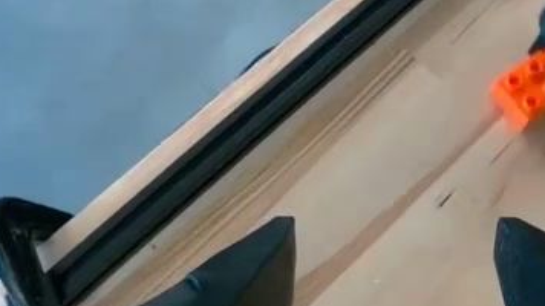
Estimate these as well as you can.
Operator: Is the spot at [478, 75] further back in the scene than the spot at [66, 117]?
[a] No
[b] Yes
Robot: [a] No
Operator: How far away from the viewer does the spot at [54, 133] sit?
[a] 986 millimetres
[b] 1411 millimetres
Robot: [b] 1411 millimetres
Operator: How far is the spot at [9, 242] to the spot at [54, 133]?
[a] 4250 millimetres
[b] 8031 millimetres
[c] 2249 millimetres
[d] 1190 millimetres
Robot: [d] 1190 millimetres
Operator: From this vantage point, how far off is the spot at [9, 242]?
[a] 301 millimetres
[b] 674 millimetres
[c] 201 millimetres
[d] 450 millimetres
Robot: [a] 301 millimetres
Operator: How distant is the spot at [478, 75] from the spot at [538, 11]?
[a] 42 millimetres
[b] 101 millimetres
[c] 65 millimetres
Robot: [c] 65 millimetres
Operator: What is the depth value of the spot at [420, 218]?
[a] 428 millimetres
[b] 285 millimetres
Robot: [b] 285 millimetres
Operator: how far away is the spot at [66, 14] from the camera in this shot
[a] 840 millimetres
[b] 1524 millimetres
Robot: [b] 1524 millimetres
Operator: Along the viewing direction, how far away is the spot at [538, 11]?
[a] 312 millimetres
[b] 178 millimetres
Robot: [a] 312 millimetres
